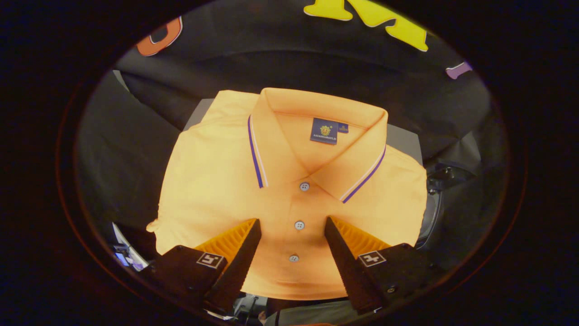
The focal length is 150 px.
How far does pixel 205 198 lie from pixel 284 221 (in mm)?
87

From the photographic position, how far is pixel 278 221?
0.125 metres

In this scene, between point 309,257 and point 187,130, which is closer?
point 309,257

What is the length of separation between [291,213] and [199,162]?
0.394 ft

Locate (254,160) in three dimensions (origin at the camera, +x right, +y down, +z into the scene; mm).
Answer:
(-38, -4, 140)

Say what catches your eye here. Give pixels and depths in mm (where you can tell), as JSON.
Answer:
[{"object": "grey tabletop", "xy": [404, 142]}, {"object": "shirt", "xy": [217, 180], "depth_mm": 137}]

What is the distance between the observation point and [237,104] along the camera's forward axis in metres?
0.170

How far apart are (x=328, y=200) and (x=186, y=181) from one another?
0.158 meters

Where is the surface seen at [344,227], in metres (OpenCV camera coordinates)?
(0.044, 0.063, 0.111)

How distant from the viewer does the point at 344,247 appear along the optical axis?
8.4cm

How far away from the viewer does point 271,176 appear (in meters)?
0.137

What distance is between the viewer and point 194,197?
130 mm

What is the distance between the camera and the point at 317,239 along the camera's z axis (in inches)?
4.74

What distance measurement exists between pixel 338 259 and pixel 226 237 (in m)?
0.093

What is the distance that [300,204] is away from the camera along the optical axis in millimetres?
130

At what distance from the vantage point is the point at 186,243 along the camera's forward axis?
112mm
